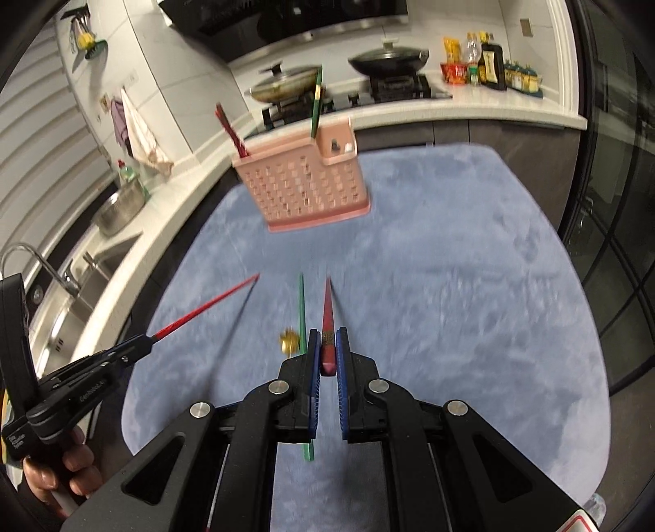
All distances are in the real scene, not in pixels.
The spot at (288, 242) and the spot at (270, 180) sit about 10.6 centimeters from each other.
From the look of it, the spot at (364, 96) is 78.7 centimeters from the camera.
The distance between the lens and the spot at (270, 180) is 35.8 centimeters.
